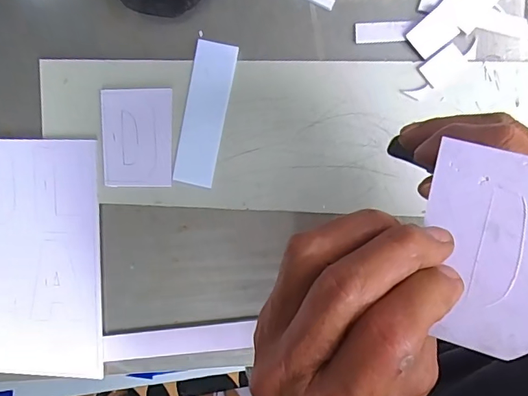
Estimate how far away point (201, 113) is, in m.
0.412
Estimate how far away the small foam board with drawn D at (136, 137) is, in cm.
42.2
